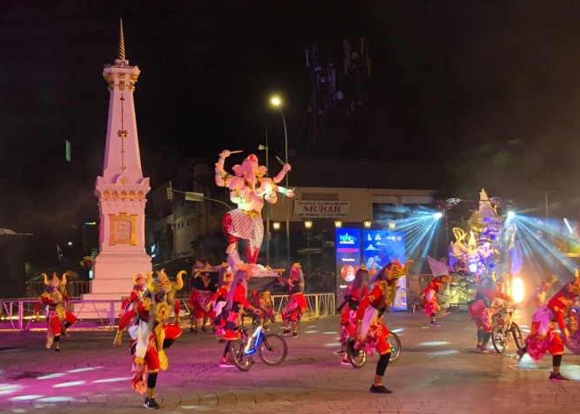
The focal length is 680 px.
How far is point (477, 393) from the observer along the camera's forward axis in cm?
997

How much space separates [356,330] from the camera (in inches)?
437

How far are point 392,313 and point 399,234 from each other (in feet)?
12.0

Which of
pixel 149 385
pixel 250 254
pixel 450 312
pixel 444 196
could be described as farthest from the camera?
pixel 444 196

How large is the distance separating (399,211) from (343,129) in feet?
27.2

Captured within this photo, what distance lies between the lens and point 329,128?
55.7 meters

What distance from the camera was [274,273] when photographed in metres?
24.8

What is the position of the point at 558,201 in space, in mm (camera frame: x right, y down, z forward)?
(17661, -382, 44981)

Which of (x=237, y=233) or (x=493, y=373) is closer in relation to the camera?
(x=493, y=373)

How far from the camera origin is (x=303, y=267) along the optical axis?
44.3m

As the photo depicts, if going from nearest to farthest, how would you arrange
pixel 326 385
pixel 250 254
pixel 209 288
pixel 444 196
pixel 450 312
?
pixel 326 385, pixel 209 288, pixel 250 254, pixel 450 312, pixel 444 196

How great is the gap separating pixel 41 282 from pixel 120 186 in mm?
6843

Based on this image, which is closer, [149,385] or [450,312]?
[149,385]

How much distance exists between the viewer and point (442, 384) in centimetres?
1088

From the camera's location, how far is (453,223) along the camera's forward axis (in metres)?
49.1

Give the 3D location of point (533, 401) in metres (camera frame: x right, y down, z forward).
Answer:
(3.29, 2.63, 9.24)

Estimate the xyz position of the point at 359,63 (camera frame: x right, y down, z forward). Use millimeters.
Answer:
(5405, -11191, 53495)

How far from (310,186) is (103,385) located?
3971 cm

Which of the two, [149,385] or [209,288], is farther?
[209,288]

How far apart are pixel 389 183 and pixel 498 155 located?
29.6ft

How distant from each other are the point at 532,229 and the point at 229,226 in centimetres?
2672

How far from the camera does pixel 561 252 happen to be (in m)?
41.7

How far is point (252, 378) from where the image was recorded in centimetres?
1168
